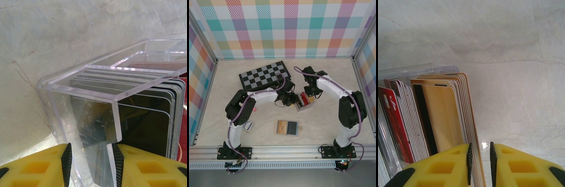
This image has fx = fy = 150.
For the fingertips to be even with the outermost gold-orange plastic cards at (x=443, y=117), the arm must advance 0.7 inches.
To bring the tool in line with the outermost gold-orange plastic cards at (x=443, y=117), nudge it left.
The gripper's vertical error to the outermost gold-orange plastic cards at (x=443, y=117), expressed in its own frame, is 0.5 inches up.
